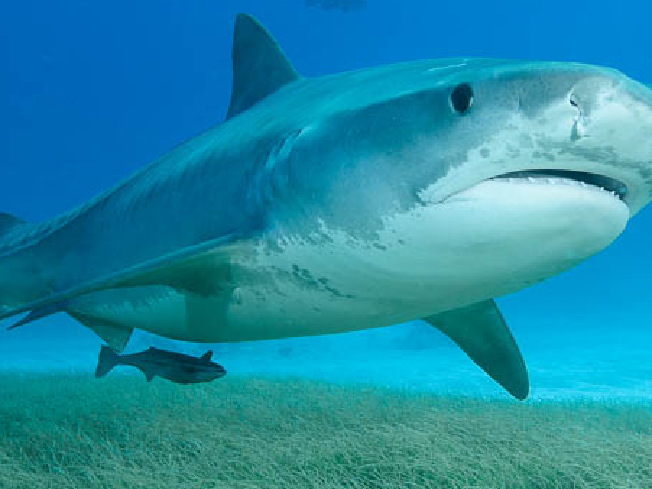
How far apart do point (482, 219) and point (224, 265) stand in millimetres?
1516

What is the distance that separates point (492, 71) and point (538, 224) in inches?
23.6

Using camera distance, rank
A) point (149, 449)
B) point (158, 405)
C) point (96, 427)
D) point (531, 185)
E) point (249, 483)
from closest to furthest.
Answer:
point (531, 185), point (249, 483), point (149, 449), point (96, 427), point (158, 405)

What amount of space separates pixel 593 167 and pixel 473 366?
21434 millimetres

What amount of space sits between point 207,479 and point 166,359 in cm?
111

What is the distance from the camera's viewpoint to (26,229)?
5.81m

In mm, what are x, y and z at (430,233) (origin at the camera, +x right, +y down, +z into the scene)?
(432, -46, 2561)

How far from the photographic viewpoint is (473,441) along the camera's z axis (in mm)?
5801

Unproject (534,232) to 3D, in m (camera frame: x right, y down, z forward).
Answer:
(0.82, -0.05, 2.43)

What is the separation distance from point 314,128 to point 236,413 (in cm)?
553

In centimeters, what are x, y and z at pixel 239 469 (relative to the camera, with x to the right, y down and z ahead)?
(-62, 167, 485)

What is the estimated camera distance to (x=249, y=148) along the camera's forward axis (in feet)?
11.9

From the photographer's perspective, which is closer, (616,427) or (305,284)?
(305,284)

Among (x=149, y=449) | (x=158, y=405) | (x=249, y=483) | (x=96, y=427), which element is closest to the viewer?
(x=249, y=483)

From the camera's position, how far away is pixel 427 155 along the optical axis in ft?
7.90

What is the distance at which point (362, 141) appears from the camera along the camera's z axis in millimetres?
2694

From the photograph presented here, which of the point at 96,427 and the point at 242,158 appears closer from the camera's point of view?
the point at 242,158

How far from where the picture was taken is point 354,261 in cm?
292

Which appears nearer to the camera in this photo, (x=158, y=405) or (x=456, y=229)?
(x=456, y=229)

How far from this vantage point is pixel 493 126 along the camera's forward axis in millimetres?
2185

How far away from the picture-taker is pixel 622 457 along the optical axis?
15.8ft

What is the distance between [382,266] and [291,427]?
4356mm

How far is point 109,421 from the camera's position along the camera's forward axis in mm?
7136
